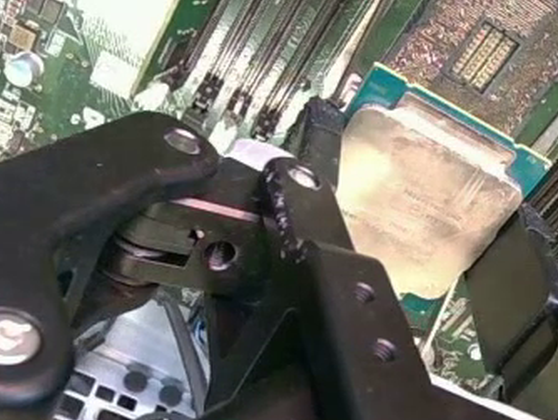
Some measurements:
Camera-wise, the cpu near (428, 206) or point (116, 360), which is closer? The cpu near (428, 206).
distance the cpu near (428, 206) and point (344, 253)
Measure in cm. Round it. 6 cm.
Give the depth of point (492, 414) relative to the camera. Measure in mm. 84 mm.
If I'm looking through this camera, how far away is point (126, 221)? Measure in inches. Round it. 4 in.
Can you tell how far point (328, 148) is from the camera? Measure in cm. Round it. 13 cm.
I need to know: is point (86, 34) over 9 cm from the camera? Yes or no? Yes.
